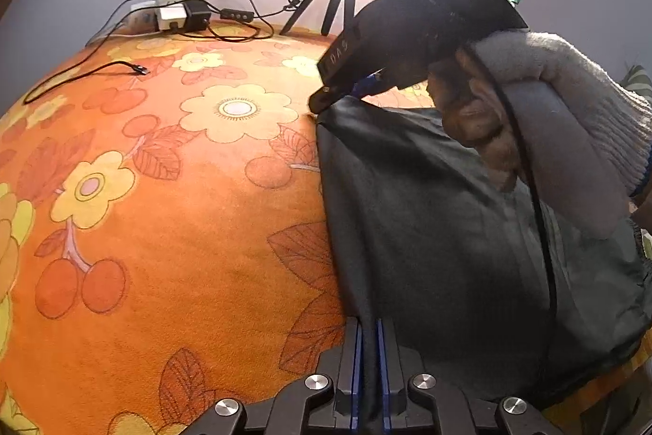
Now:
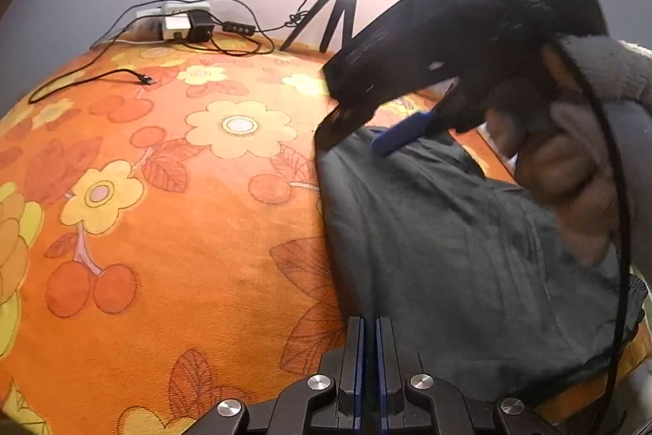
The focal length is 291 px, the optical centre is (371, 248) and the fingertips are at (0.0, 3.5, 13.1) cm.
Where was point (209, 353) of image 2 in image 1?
[202, 354]
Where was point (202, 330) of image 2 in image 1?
[195, 327]
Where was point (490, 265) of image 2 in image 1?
[508, 248]
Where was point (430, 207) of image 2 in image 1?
[443, 188]
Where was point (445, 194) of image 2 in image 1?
[459, 173]
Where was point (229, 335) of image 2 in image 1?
[223, 333]
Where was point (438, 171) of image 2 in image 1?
[450, 149]
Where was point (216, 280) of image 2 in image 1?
[209, 272]
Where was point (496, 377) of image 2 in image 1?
[513, 370]
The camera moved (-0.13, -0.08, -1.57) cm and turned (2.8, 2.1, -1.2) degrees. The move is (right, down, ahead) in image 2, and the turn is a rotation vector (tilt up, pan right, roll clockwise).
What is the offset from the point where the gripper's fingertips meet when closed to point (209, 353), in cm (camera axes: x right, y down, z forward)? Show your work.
In image 1: (202, 354)
Lens distortion: too large to triangulate
Estimated depth ≈ 11.3 cm
Right of the camera ≈ -7.5 cm
Down from the camera ≈ 4.8 cm
Offset = (right, down, depth) - fingertips = (-7.5, 4.8, 11.3) - (0.0, 3.5, 13.1) = (-7.5, 1.3, -1.8) cm
Is that point where the fingertips would close? no
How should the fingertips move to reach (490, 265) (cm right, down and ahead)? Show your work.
In image 1: (508, 248)
Lens distortion: small
Without the rotation = (508, 248) rotated by (-2.8, -2.1, 1.2) degrees = (495, 265)
Disparity in x = 495 - 490 = 5 px, too small to triangulate
Estimated depth ≈ 22.0 cm
Right of the camera ≈ 9.6 cm
Down from the camera ≈ 1.3 cm
Offset = (right, down, depth) - fingertips = (9.6, 1.3, 22.0) - (0.0, 3.5, 13.1) = (9.6, -2.2, 8.9) cm
Is that point where the fingertips would close? no
